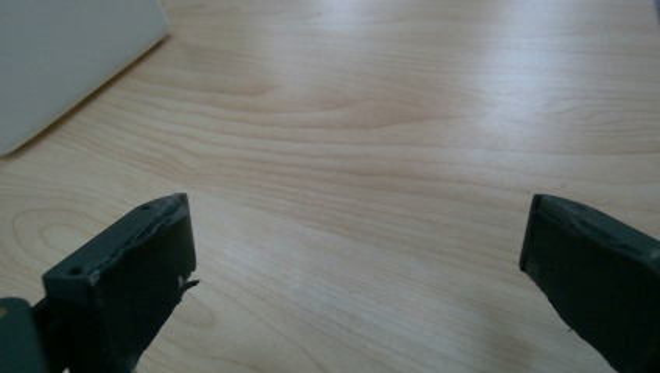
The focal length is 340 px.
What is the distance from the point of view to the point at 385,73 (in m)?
0.199

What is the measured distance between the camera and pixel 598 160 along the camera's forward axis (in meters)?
0.139

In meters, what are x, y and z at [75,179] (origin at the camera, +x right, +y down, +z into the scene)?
(-0.132, -0.003, 0.175)

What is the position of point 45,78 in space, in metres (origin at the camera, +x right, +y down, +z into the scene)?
(-0.165, -0.063, 0.196)

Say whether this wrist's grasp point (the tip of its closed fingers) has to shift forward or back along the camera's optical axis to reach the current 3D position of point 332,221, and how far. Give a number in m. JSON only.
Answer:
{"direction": "forward", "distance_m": 0.025}

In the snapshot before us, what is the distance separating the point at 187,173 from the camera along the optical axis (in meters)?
0.166

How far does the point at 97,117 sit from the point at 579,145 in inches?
10.35

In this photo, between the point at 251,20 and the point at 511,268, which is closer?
the point at 511,268

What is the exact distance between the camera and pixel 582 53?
0.616ft

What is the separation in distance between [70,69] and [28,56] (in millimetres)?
21

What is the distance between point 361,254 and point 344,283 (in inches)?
0.51

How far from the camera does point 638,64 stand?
0.175 metres

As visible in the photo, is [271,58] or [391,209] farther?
[271,58]

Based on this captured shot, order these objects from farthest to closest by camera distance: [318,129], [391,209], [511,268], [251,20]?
[251,20], [318,129], [391,209], [511,268]

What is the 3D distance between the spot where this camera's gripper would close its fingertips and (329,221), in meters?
0.028

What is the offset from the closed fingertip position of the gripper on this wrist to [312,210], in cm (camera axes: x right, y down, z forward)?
(-1.6, 0.4, 3.0)

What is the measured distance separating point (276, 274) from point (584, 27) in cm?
23.1

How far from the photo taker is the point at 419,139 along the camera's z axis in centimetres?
16.1

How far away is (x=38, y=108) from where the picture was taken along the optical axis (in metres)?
0.197

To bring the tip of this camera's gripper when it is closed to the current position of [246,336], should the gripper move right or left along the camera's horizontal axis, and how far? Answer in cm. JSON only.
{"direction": "left", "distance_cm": 3.6}

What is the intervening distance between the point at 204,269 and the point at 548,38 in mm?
229

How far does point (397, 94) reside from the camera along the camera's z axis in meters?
0.185

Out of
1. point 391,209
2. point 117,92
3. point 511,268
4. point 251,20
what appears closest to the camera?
point 511,268

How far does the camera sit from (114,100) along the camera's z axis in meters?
0.220

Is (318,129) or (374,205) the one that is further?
(318,129)

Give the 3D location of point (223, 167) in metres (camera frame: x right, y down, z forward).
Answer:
(-0.052, -0.009, 0.166)
